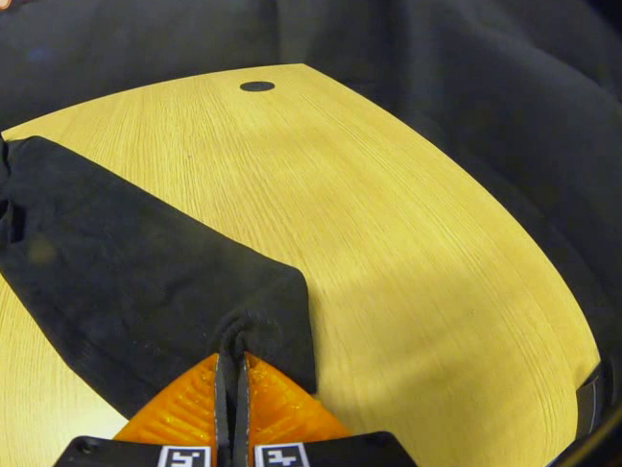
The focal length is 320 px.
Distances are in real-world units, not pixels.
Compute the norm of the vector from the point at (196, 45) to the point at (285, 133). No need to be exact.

42cm

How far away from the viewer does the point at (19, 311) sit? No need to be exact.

14cm

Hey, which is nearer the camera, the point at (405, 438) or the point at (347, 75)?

The point at (405, 438)

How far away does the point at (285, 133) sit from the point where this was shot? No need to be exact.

33cm

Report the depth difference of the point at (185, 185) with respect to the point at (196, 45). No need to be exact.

-27cm

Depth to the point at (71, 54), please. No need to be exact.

43cm

